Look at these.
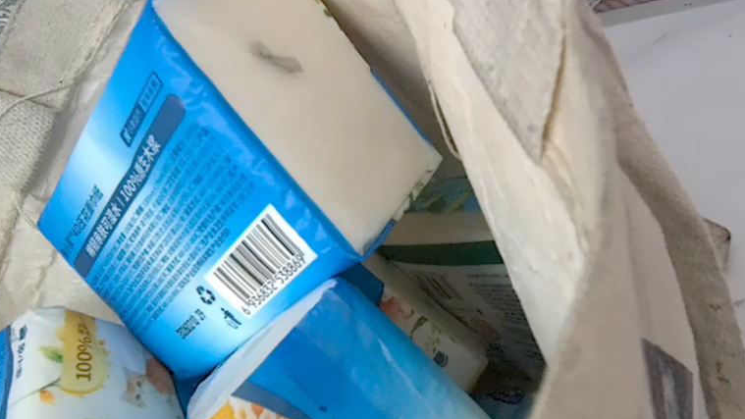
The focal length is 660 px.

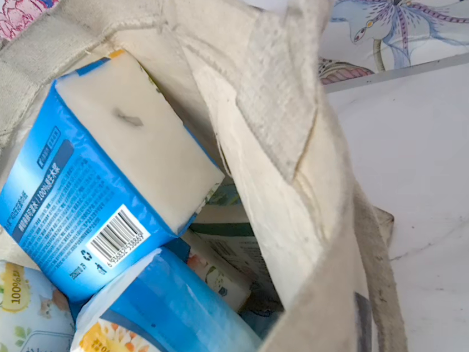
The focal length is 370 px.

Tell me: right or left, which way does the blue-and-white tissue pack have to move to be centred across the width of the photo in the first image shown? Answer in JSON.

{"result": "right"}

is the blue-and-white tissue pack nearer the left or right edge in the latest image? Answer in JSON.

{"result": "left"}

